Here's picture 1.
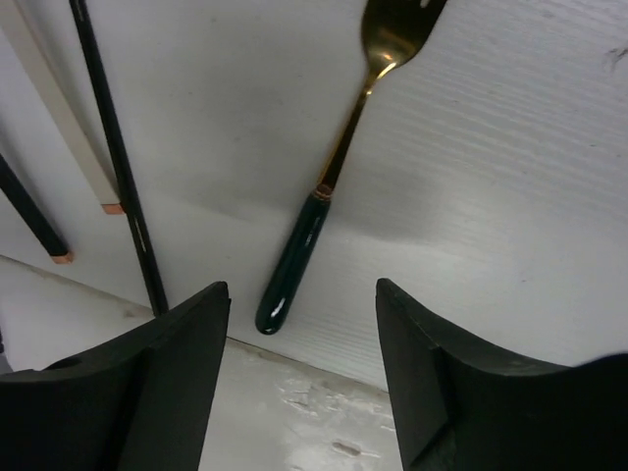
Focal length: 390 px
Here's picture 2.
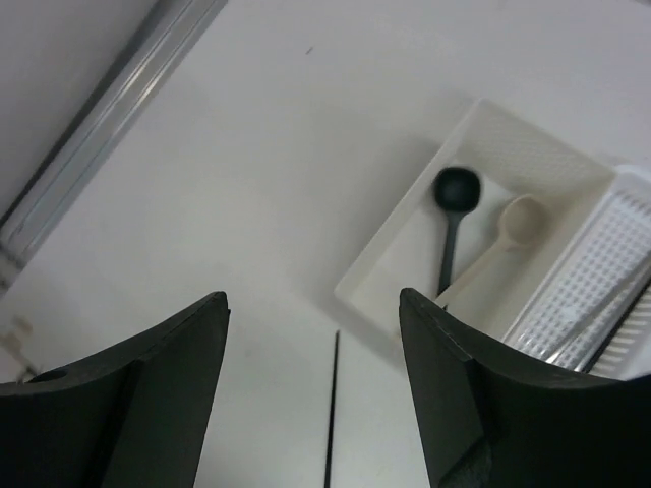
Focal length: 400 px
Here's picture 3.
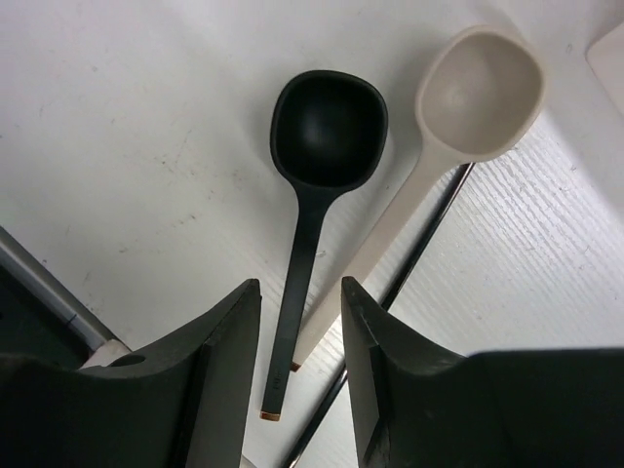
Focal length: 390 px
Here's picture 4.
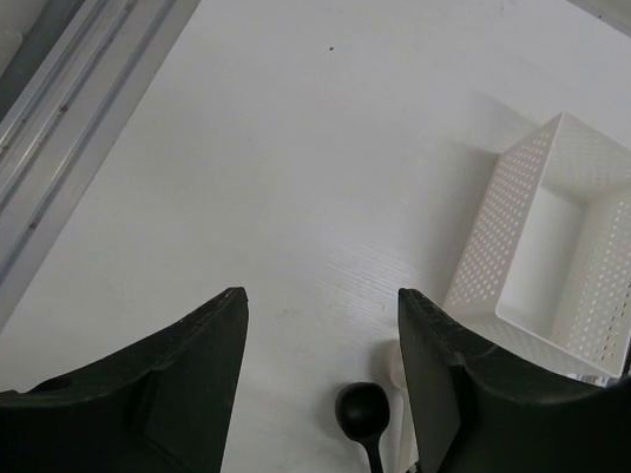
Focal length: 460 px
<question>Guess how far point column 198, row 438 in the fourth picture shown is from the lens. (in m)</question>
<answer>0.099 m</answer>
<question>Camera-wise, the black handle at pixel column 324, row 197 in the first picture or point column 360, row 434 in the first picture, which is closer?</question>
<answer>the black handle at pixel column 324, row 197 in the first picture</answer>
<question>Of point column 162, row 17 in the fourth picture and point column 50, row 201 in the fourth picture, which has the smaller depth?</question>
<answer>point column 50, row 201 in the fourth picture</answer>
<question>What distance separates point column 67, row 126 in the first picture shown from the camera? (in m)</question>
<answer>0.171 m</answer>
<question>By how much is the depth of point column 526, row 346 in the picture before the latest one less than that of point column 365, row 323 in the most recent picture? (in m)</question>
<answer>0.223 m</answer>
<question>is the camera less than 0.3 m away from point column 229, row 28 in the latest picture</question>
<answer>nope</answer>
